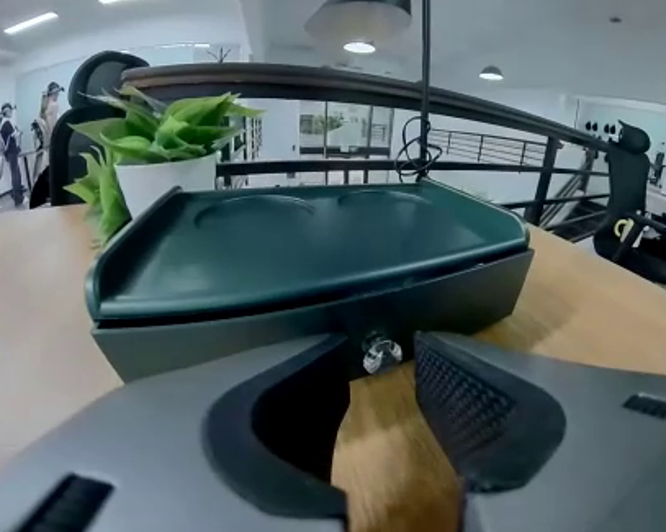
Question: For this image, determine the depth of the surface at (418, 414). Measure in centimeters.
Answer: 12.1cm.

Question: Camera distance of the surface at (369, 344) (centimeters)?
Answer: 12.5cm.

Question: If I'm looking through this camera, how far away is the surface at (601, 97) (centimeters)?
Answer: 295.2cm.

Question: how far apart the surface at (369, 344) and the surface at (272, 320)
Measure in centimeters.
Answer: 5.0cm.

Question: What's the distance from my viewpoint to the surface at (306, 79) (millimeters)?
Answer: 488mm.

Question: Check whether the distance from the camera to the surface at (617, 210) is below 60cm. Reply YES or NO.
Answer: NO.

